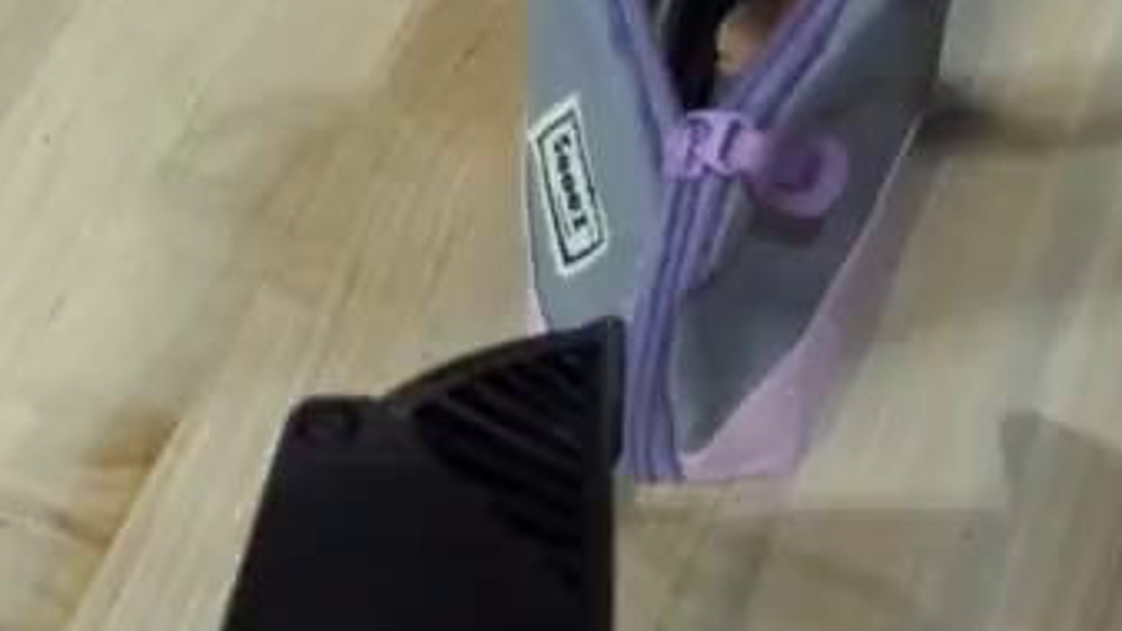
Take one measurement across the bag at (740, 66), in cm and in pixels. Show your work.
True size ≈ 10.0 cm
Edge pixels: (529, 66), (937, 66)
Apparent size = 937 − 529 = 408 px
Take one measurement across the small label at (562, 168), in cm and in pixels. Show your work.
True size ≈ 4.0 cm
Edge pixels: (549, 112), (586, 267)
Apparent size = √((586 − 549)² + (267 − 112)²) = 159 px
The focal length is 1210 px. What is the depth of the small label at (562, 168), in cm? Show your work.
Distance = focal length × true size / apparent size = 1210 × 4.0 / 159 = 30.4 cm
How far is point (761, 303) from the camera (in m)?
0.27
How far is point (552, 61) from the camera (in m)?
0.28
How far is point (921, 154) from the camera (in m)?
0.34
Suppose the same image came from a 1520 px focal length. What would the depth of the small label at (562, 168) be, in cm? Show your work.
Distance = focal length × true size / apparent size = 1520 × 4.0 / 159 = 38.2 cm
